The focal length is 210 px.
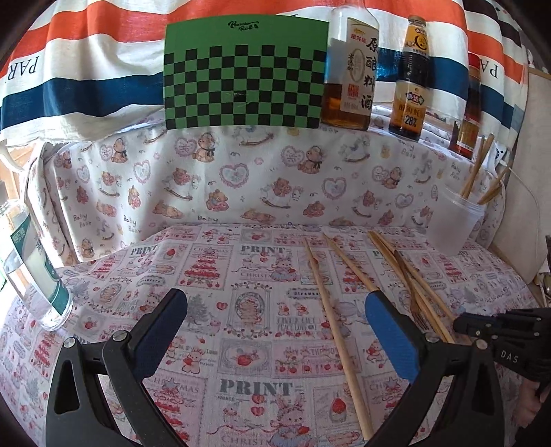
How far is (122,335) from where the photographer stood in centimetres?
6.1

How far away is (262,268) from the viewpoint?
0.767 feet

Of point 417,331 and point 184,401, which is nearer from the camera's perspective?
point 417,331

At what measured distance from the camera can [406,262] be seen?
0.25 metres

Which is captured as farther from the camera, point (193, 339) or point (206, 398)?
point (193, 339)

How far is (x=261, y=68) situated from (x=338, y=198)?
0.19 m

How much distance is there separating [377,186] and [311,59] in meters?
0.20

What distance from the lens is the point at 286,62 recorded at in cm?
16.4

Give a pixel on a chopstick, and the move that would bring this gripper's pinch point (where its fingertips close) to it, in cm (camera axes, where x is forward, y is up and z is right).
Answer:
(330, 319), offset (4.6, -4.8, 5.2)

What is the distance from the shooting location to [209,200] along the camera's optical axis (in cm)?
26.9

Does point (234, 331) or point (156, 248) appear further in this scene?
point (156, 248)

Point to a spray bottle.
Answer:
(32, 271)

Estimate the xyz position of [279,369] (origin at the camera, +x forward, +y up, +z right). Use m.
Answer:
(0.138, -0.108, 0.004)

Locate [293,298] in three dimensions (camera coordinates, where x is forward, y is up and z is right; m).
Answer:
(0.201, -0.068, 0.019)

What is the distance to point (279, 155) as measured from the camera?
0.24 metres

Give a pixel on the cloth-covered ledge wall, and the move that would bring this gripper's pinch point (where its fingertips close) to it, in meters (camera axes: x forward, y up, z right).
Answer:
(241, 179), offset (0.126, 0.098, -0.041)

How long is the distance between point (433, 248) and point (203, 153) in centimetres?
37.8

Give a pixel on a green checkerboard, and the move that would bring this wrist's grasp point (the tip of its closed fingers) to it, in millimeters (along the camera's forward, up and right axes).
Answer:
[244, 72], offset (38, 194, -30)

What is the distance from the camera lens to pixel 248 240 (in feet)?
0.90

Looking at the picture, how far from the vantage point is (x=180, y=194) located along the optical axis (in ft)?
0.87

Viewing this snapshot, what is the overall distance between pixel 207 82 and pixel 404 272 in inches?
12.45
